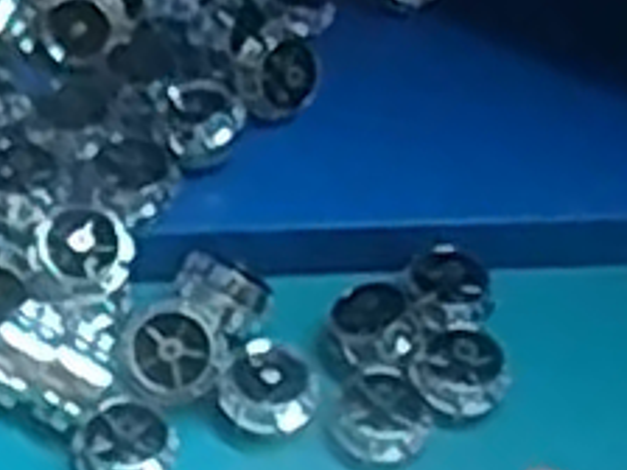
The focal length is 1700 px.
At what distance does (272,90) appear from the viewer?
0.474m

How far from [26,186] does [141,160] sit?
0.031 metres

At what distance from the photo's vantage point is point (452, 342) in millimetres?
442

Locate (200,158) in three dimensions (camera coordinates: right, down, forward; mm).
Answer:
(-31, -21, 456)

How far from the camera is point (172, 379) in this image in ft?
1.371

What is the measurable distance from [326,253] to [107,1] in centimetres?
10.0

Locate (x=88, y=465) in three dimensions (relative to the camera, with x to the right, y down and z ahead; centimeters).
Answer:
(-5.5, 5.6, 41.1)

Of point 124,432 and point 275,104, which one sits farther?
point 275,104

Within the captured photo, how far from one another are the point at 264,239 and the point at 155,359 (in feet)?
0.168

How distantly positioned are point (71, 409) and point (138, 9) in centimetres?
13.0

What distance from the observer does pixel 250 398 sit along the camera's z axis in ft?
1.387

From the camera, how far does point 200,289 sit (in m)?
0.436

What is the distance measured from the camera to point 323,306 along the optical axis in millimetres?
454

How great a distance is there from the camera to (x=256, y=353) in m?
0.427

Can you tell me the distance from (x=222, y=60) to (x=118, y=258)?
75 mm

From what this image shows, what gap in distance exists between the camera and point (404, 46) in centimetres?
52.3

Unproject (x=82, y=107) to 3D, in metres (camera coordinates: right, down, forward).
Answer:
(-0.063, -0.035, 0.461)

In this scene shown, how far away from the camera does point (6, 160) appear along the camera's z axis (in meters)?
0.446

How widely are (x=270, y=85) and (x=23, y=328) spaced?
10.5 cm
